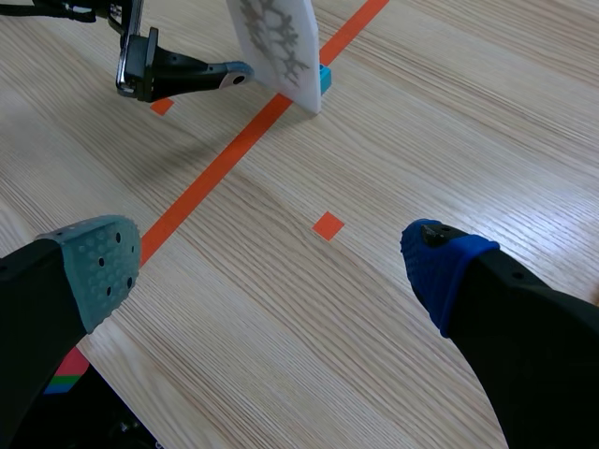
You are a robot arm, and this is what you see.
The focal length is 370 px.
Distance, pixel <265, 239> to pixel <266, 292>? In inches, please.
1.8
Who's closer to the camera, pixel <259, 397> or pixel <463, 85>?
pixel <259, 397>
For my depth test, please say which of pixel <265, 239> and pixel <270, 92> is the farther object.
pixel <270, 92>
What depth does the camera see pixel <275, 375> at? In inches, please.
11.0
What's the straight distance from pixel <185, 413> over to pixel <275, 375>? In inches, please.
3.0
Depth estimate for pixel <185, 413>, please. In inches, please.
10.9
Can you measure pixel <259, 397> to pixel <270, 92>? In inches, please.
11.0
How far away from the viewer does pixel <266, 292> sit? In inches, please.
11.9
